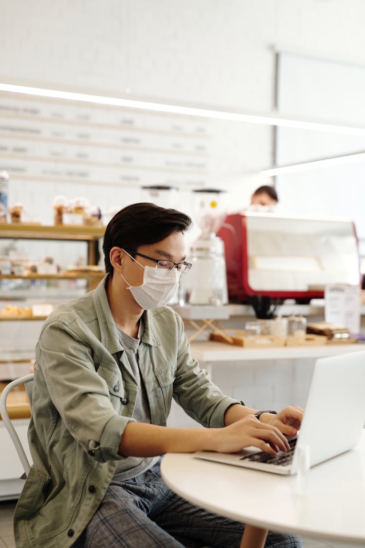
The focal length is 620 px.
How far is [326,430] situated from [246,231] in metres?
2.40

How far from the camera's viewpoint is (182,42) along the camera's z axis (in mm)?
5766

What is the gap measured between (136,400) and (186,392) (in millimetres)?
225

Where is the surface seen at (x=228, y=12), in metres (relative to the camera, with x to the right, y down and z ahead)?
(0.44, -2.54, 5.99)

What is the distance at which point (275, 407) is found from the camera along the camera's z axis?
152 inches

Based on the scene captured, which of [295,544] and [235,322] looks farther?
[235,322]

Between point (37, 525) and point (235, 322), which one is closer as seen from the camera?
point (37, 525)

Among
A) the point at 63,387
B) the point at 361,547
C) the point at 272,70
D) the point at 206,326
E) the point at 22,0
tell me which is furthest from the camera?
the point at 272,70

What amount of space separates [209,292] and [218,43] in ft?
11.3

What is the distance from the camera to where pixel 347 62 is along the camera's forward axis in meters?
6.57

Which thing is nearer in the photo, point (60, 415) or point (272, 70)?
point (60, 415)

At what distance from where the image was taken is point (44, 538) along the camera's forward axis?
4.99ft

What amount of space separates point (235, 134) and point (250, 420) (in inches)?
196

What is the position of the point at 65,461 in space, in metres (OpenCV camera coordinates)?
(-0.30, 0.47, 1.56)

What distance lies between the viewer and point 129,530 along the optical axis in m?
1.40

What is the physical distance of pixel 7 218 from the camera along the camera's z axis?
3252 mm

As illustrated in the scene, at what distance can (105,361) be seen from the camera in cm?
163

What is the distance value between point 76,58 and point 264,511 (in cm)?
490

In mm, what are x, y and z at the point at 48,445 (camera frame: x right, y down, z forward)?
(-349, 449, 1613)

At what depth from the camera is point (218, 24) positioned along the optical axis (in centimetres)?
594

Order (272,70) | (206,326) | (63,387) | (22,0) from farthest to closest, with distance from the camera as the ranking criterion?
1. (272,70)
2. (22,0)
3. (206,326)
4. (63,387)

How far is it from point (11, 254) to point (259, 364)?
1613mm

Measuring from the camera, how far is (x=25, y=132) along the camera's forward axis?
203 inches
